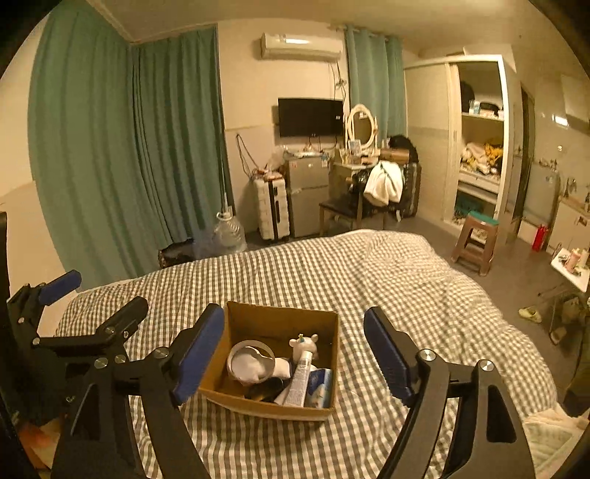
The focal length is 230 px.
1. Is a cardboard box visible?
Yes
2. which one is more distant pixel 104,190 or pixel 275,212
Use a full sentence.
Comparing pixel 104,190 with pixel 275,212, the object at greater depth is pixel 275,212.
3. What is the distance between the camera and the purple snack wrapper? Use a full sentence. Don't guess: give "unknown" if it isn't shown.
unknown
4. Between pixel 211,105 and pixel 184,211, which is nearer the lens? Use a full sentence.
In this photo, of pixel 184,211 and pixel 211,105, the one closer to the camera is pixel 211,105.
5. Does the photo show a white tube?
Yes
6. Where in the image can you see a blue-and-white packet? Don't guess: give "unknown" if it isn't shown.
320,386
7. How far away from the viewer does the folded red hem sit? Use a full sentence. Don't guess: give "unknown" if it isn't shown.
unknown
